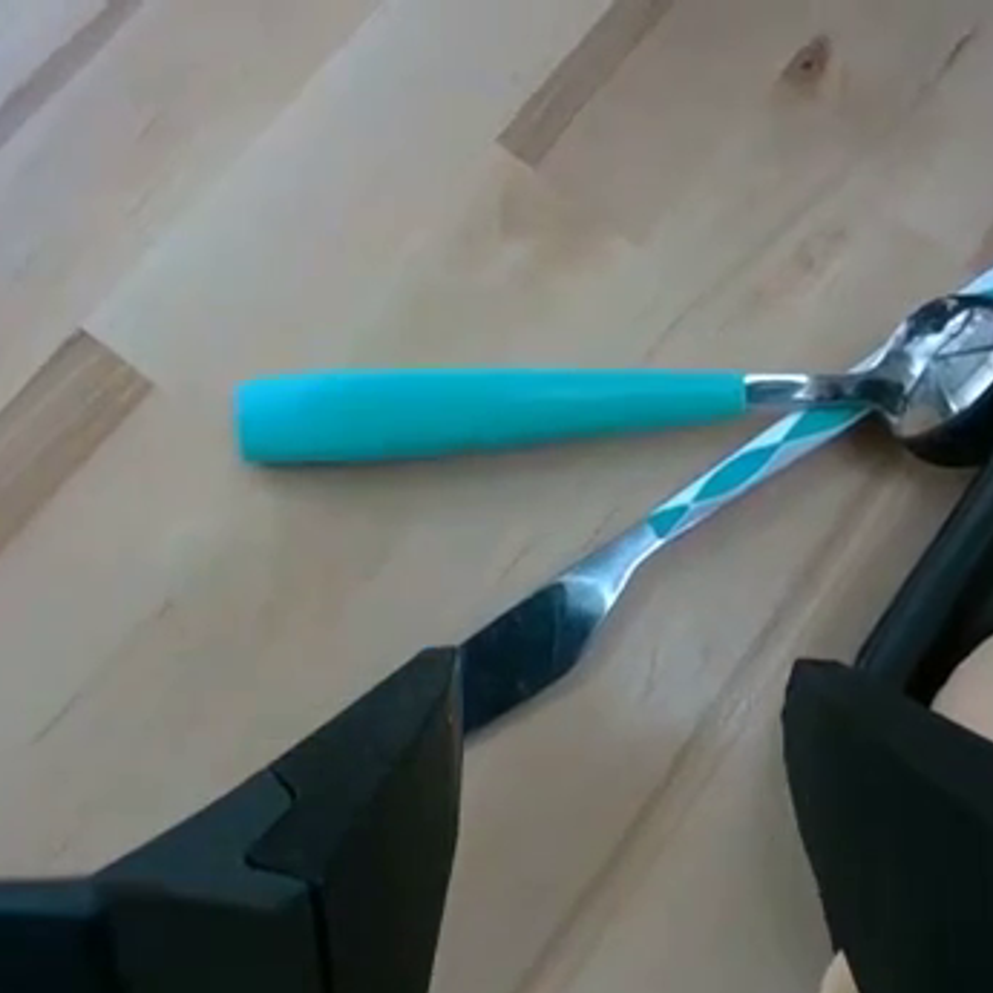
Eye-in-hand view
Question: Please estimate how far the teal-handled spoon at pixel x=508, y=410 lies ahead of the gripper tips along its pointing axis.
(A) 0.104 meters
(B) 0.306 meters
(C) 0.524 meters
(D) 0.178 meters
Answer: A

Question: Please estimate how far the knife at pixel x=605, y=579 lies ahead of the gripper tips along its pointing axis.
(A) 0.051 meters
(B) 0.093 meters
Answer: B

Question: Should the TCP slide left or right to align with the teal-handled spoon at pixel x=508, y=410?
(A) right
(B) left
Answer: B

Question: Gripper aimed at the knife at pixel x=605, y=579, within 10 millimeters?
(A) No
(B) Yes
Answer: A

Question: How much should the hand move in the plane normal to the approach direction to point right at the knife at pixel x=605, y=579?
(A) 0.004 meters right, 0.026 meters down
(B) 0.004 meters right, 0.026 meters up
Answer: A

